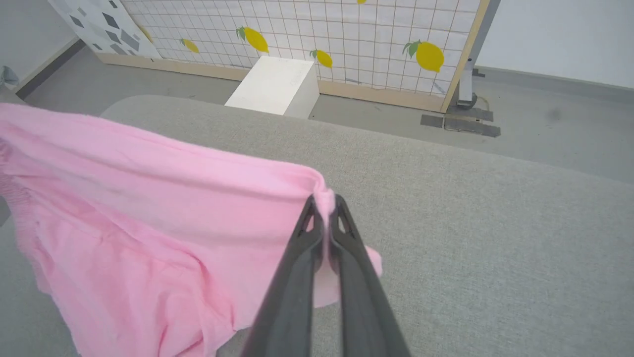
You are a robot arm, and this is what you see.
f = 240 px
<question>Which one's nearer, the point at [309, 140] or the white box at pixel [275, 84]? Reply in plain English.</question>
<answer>The point at [309, 140] and the white box at pixel [275, 84] differ in depth, and the closer of them is the point at [309, 140].</answer>
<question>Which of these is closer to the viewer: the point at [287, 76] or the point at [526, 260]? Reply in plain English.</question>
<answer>Of the two, the point at [287, 76] and the point at [526, 260], the one nearest the camera is the point at [526, 260].</answer>
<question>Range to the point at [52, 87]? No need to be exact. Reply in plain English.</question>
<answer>The range from the camera to the point at [52, 87] is 136 centimetres.</answer>
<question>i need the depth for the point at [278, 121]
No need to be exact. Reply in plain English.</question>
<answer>The point at [278, 121] appears at a camera distance of 43 centimetres.</answer>
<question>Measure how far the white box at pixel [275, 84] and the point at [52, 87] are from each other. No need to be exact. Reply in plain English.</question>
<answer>The segment joining the white box at pixel [275, 84] and the point at [52, 87] has a length of 153 centimetres.</answer>
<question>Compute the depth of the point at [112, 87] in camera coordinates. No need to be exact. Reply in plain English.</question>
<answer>From the lens, the point at [112, 87] is about 124 centimetres away.</answer>
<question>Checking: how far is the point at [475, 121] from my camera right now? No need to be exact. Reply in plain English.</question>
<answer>The point at [475, 121] sits 79 centimetres from the camera.</answer>
